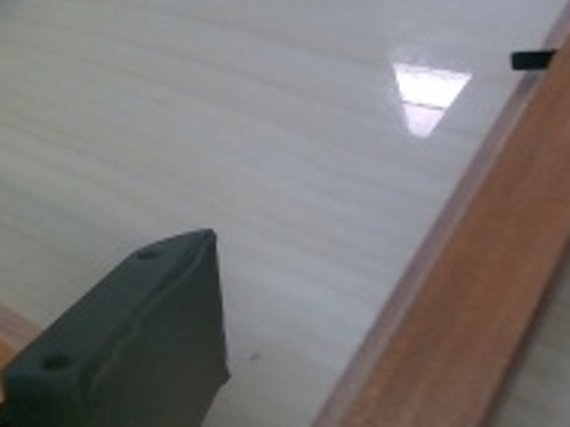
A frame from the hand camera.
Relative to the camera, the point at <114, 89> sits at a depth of 219 mm.
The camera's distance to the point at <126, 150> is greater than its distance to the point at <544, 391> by 83 mm.
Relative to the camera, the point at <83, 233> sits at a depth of 195 mm.
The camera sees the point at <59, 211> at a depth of 203 mm.
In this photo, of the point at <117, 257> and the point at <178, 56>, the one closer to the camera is the point at <117, 257>.
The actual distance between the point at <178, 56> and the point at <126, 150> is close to 34 mm.
